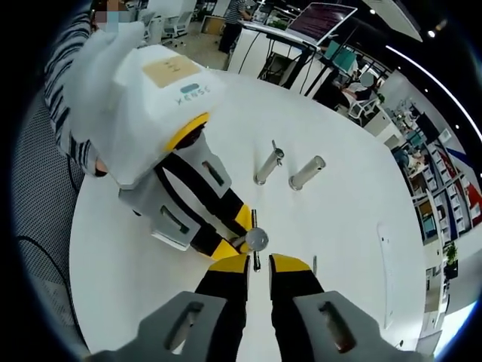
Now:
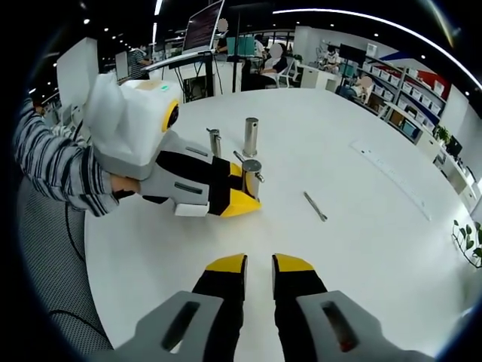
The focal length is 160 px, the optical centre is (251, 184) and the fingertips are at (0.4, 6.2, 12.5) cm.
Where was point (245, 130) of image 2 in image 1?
[306, 165]
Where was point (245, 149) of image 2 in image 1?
[293, 178]
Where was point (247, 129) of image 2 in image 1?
[309, 165]
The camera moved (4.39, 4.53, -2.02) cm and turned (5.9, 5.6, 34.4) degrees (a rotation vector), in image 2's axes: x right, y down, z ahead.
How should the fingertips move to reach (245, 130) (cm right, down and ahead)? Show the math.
Same point in image 1: (306, 165)
Lens distortion: small
With the camera's turn undone = (306, 165) rotated by (-5.9, -5.6, -34.4) degrees = (275, 159)
Disparity in x = 275 - 245 = 30 px
Pixels from centre = 275 - 251 = 24 px
Depth = (focal length × move right - pixels from centre × move ahead) / disparity = (160 × 4.39 - 24 × (-2.02)) / 30 = (702.4 - (-48.48)) / 30 = 750.88 / 30 = 25.0 cm
Right of the camera ≈ -0.9 cm
Down from the camera ≈ -8.8 cm
From the fingertips = (right, down, depth) - fingertips = (-0.9, -8.8, 25.0) - (0.4, 6.2, 12.5) = (-1.3, -15.0, 12.5) cm
Would the fingertips close on that exact spot? no
